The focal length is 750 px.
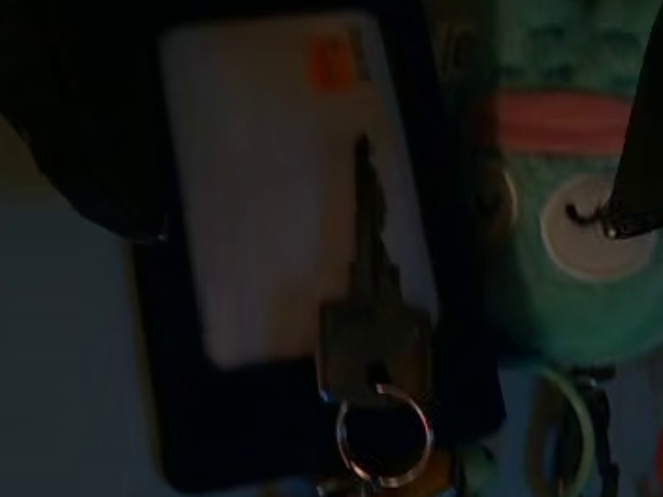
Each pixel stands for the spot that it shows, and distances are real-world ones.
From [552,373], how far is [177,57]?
0.387 feet

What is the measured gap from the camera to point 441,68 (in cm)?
19.9

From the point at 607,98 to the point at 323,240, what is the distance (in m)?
0.075

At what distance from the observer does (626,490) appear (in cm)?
23.3

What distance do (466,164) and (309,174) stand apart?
4.2cm

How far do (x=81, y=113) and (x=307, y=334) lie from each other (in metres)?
0.083

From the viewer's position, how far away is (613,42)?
0.181 metres

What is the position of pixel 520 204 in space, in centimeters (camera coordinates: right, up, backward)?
(4.6, 1.0, -17.8)

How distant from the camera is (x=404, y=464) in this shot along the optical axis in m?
0.153

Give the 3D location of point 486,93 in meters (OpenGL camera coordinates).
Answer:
(0.039, 0.038, -0.189)

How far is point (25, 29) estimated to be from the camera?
0.073 meters

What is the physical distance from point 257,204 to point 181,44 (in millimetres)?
39

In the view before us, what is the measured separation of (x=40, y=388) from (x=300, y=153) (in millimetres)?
73

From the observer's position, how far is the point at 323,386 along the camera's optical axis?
0.494ft

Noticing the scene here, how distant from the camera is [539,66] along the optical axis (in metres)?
0.186

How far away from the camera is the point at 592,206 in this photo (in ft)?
0.577

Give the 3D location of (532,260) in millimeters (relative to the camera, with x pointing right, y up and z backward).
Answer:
(48, -3, -175)

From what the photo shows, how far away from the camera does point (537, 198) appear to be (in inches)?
6.98
